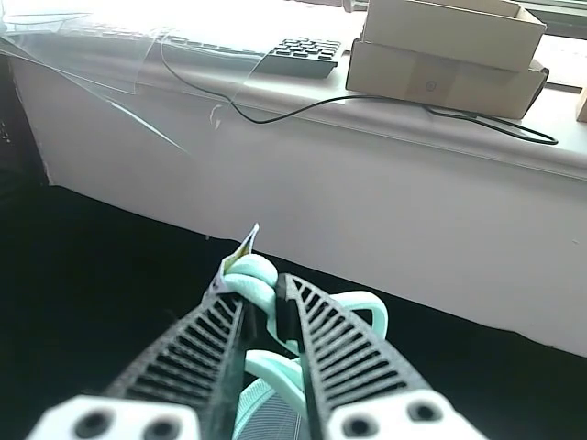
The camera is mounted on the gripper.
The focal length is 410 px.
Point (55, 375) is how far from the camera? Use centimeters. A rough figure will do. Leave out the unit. 49
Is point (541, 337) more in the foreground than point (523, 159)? No.
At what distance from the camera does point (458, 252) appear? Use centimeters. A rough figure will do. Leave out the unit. 54
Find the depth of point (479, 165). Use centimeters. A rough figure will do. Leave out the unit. 46
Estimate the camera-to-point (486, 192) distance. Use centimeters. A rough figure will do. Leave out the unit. 47
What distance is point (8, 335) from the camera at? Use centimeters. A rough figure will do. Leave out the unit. 54
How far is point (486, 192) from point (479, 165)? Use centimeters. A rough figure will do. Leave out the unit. 4
